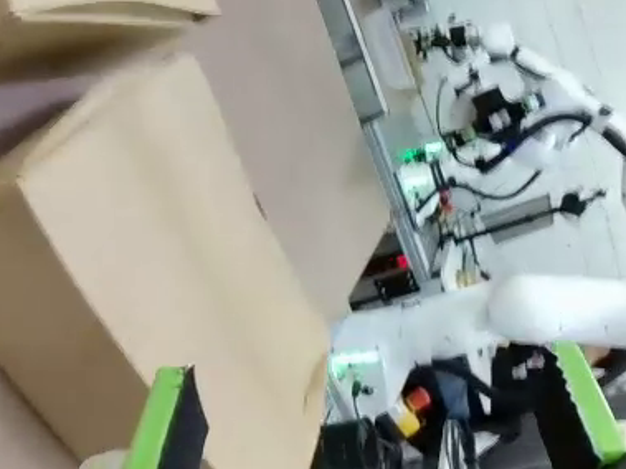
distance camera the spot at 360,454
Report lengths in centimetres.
81.2 cm.
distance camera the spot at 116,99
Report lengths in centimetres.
28.2 cm.
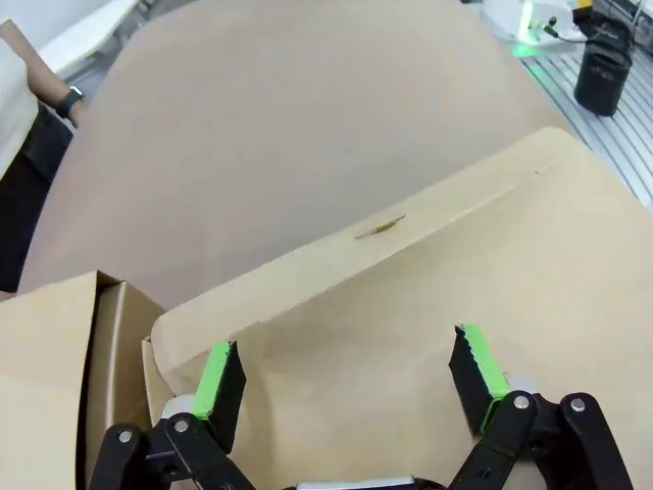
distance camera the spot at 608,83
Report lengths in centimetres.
39.5 cm.
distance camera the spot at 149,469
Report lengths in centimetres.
8.4 cm.
